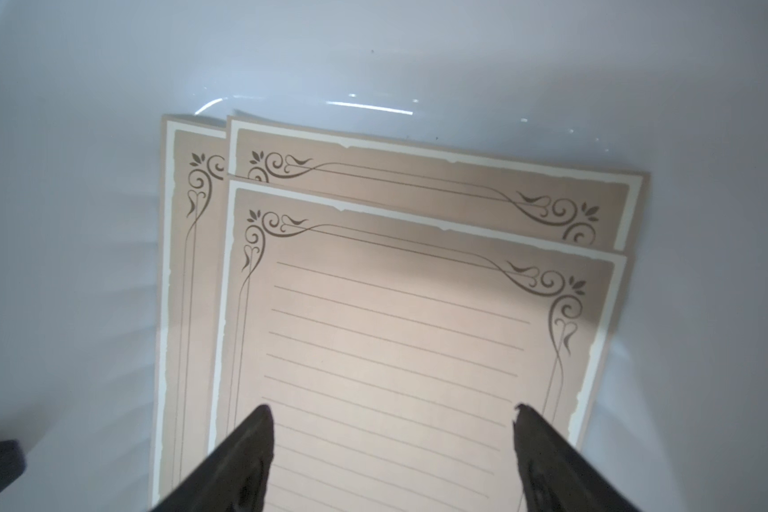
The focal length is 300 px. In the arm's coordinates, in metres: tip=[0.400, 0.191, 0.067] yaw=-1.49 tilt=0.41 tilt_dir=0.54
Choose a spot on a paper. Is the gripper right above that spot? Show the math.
Paper: at (394, 327)
Going straight down, the gripper lands at: (414, 346)
Error right in the image ~ -0.010 m
Error up in the image ~ 0.008 m
Image right, in the arm's axes = (cos(yaw), sin(yaw)) = (cos(-1.49), sin(-1.49)) = (0.081, -0.997)
Image up, in the arm's axes = (-sin(yaw), cos(yaw)) = (0.997, 0.081)
Move = error right * image right + error up * image up = -0.010 * (0.081, -0.997) + 0.008 * (0.997, 0.081) = (0.007, 0.011) m
New position = tip + move = (0.400, 0.191) + (0.007, 0.011) = (0.407, 0.202) m
Distance to move = sqrt(0.007**2 + 0.011**2) = 0.013 m
Lined up (within 0.02 m)? 0.013 < 0.02, so yes
